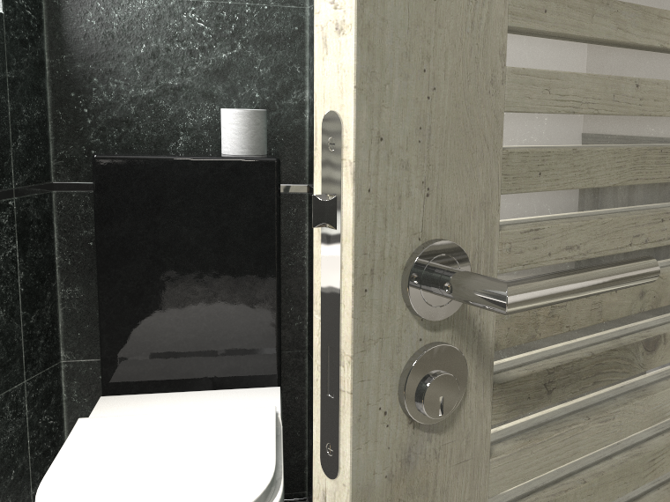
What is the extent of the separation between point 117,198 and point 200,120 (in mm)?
376

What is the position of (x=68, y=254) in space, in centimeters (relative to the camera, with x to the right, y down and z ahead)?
(-79, 1, 251)

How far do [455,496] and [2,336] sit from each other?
193 cm

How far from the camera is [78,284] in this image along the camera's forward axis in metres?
2.53

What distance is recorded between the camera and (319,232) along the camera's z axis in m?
0.57

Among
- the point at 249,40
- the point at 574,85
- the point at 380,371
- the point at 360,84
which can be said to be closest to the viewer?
the point at 360,84

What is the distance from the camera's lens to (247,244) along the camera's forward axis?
2294mm

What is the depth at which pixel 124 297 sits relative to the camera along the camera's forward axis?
7.54 ft

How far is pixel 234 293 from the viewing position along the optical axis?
2318 millimetres

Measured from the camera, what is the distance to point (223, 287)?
7.59 feet

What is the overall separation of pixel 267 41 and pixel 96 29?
479mm

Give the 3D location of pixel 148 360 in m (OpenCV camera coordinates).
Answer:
(-0.52, 0.31, 2.34)

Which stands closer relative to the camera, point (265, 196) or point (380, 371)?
point (380, 371)

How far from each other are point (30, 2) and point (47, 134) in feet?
1.21

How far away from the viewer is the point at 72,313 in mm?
2542

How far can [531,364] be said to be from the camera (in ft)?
2.25

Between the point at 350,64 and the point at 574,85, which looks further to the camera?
the point at 574,85

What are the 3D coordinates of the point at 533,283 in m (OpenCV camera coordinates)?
(0.14, 0.02, 0.52)

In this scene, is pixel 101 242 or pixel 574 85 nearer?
pixel 574 85

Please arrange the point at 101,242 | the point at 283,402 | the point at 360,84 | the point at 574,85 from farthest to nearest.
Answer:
1. the point at 283,402
2. the point at 101,242
3. the point at 574,85
4. the point at 360,84

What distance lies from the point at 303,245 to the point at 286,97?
1.55ft

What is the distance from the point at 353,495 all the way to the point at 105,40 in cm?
210

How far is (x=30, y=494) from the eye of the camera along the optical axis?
2464 mm
